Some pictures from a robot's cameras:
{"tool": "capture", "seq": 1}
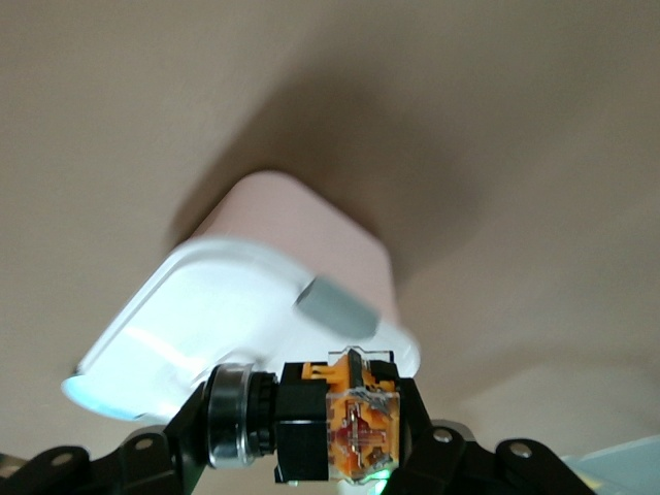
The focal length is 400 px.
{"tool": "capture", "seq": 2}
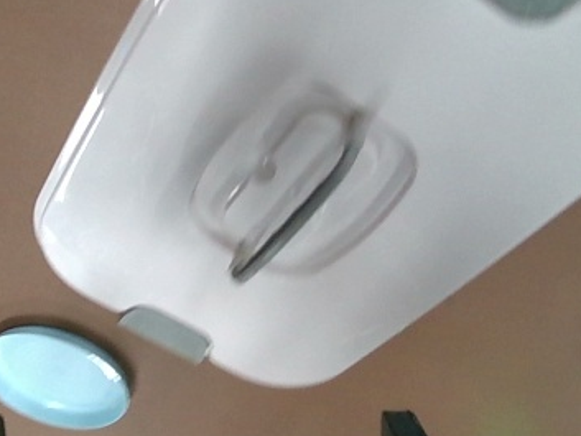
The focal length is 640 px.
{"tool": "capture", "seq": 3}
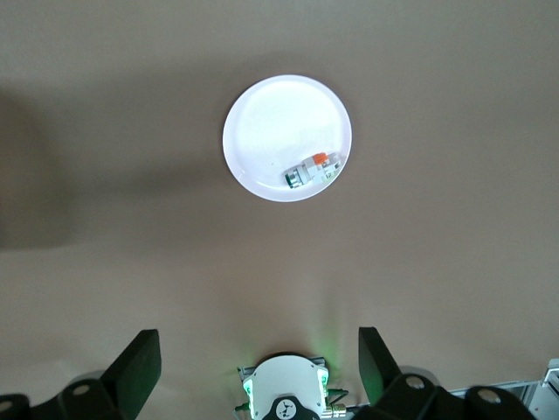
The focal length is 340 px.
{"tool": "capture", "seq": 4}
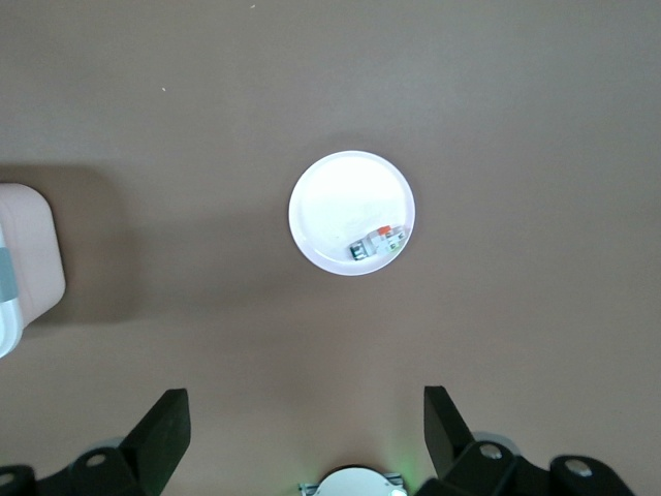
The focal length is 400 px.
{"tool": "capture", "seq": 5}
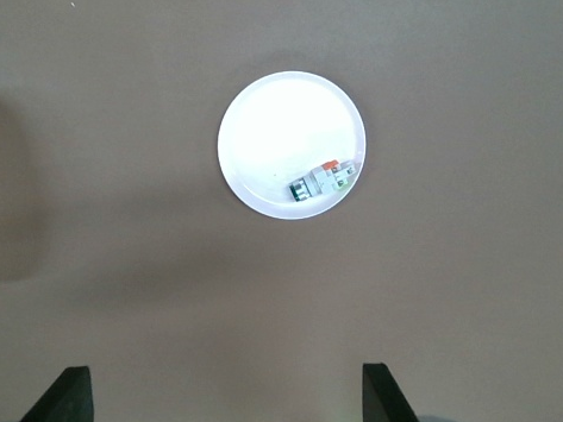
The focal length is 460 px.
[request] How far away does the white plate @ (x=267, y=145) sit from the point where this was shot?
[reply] 23.2 in.
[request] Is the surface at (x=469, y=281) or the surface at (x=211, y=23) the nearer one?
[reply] The surface at (x=211, y=23).
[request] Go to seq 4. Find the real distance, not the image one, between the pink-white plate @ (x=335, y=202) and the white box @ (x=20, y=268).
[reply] 16.8 in.
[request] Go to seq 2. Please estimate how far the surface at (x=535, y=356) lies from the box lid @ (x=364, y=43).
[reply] 18.1 in.
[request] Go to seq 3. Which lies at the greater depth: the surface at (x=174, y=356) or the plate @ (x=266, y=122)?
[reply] The surface at (x=174, y=356).
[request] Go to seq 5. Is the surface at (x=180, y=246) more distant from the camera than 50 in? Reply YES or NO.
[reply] NO.
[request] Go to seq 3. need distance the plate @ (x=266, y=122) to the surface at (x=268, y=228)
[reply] 7.0 in.
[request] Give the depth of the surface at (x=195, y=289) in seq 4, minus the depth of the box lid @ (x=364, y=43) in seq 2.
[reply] 13.5 in.
